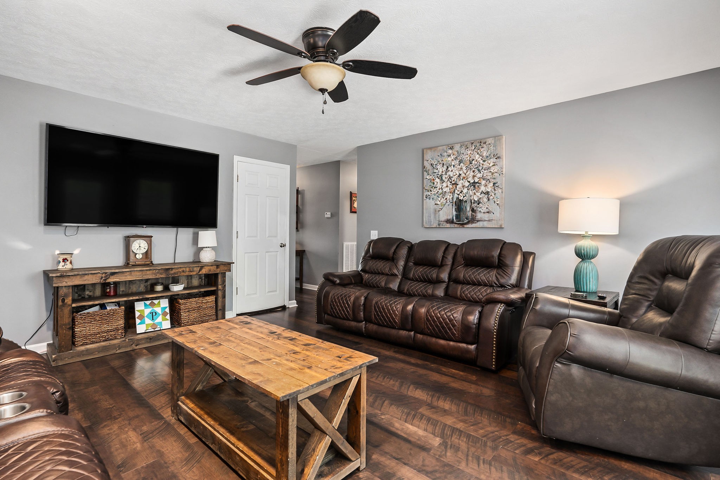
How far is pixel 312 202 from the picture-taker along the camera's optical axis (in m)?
6.96

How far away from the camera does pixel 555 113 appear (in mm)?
3490

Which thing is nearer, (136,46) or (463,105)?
(136,46)

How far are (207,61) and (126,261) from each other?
2.24 meters

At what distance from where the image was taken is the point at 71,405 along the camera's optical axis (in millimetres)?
2223

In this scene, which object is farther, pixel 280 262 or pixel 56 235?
pixel 280 262

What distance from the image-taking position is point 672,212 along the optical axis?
9.53ft

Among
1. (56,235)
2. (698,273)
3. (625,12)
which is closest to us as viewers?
(698,273)

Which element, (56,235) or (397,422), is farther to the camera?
(56,235)

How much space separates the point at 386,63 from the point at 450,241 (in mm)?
2568

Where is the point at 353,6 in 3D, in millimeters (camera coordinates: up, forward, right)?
(1341, 2000, -39)

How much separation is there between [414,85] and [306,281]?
4.73m

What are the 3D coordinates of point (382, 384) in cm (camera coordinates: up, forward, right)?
(-107, 259, 17)

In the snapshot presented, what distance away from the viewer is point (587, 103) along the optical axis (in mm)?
3303

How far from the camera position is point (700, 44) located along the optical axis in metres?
2.38

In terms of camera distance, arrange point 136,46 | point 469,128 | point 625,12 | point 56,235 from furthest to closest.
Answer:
point 469,128, point 56,235, point 136,46, point 625,12

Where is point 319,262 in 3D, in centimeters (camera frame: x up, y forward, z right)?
(-43, 672, -78)

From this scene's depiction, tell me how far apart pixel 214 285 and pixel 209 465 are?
8.60 ft

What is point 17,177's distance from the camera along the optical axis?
3.06 meters

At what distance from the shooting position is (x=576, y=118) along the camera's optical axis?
3.37 metres

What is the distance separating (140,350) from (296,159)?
11.5 ft

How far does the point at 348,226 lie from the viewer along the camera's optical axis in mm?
6586

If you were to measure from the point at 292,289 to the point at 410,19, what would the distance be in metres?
4.10
